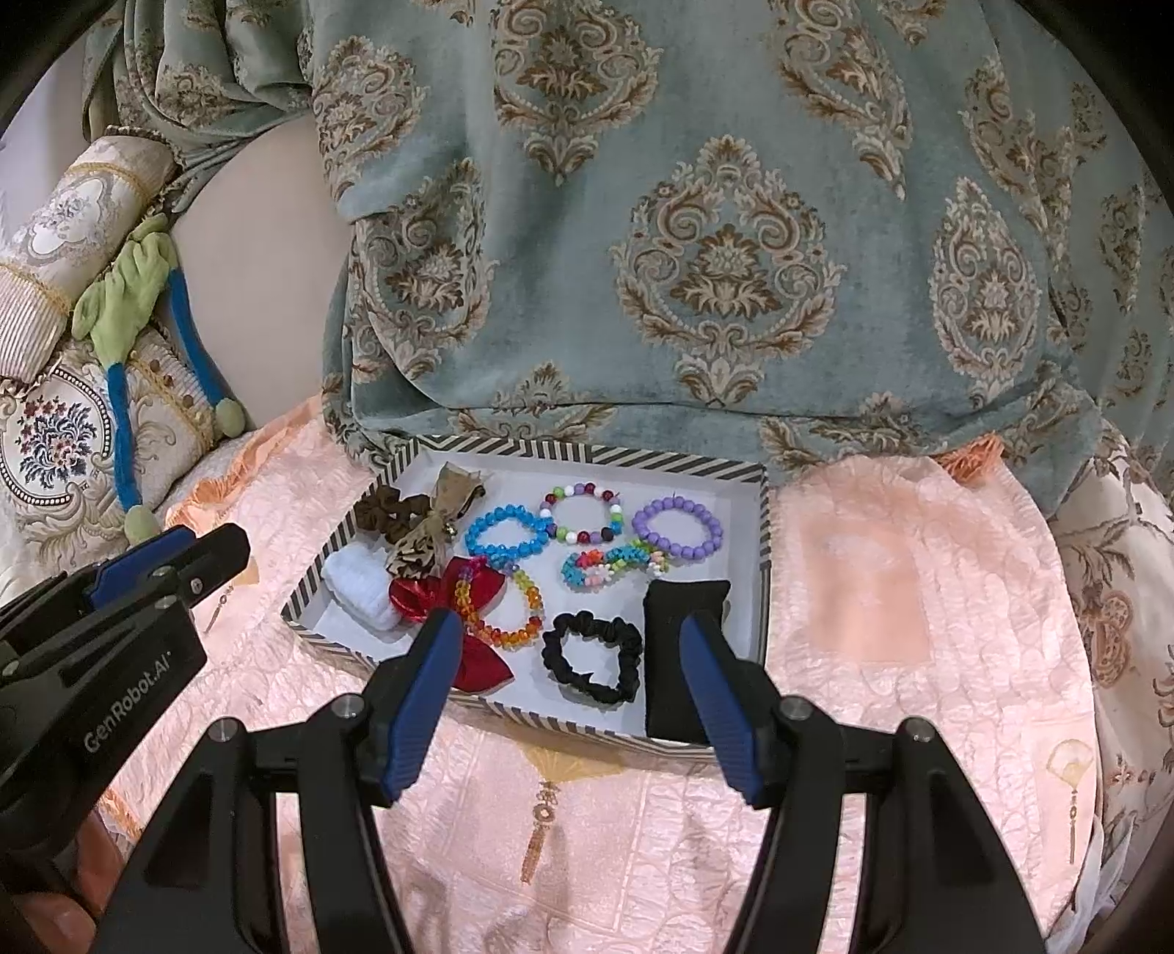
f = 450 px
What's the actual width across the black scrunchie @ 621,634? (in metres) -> 0.060 metres
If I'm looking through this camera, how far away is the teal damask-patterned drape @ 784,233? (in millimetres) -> 316 millimetres
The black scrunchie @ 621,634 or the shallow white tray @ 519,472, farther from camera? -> The shallow white tray
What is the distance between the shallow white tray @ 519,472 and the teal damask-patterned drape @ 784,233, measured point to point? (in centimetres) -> 33.2 centimetres
